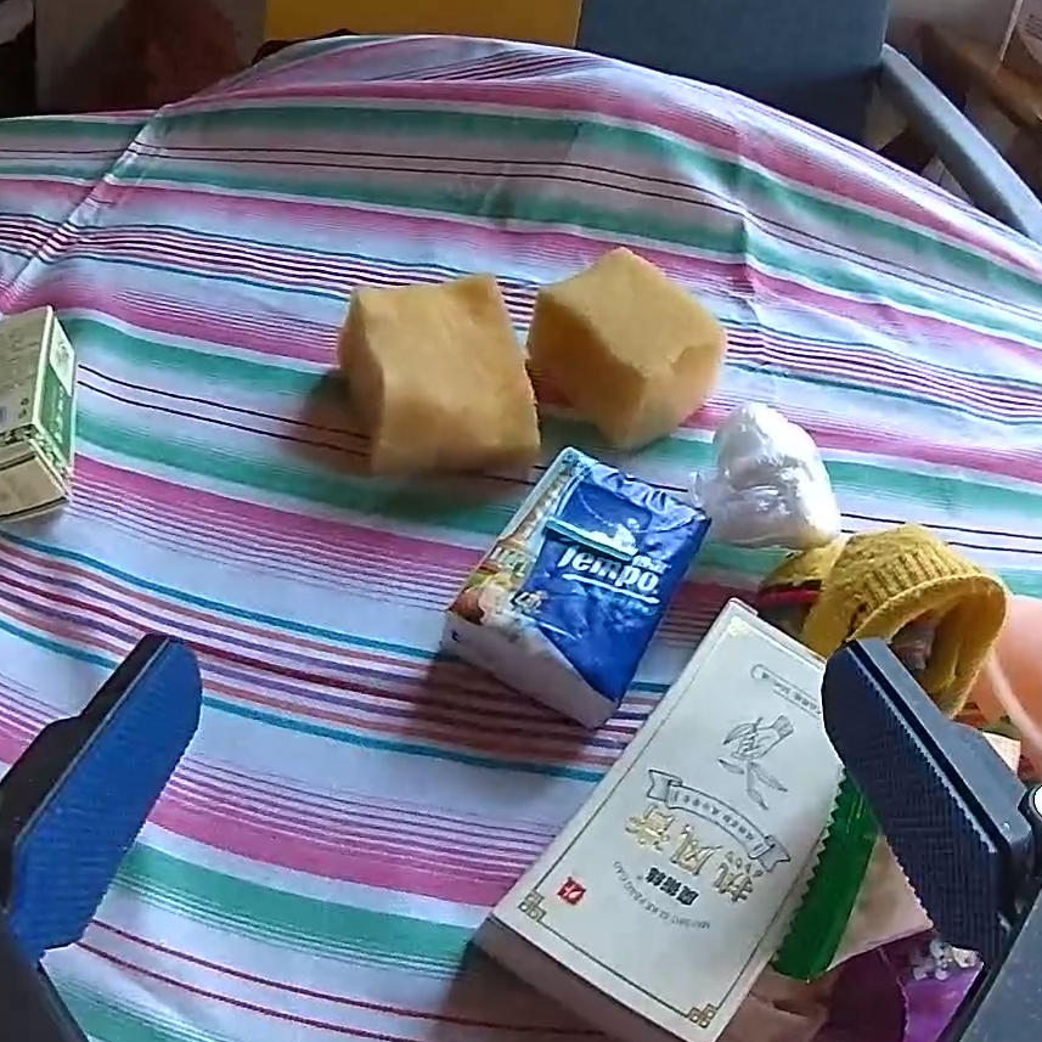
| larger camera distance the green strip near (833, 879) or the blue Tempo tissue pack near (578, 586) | the blue Tempo tissue pack |
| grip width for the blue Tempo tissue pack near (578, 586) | 2 inches |
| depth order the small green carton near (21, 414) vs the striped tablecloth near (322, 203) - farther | the striped tablecloth |
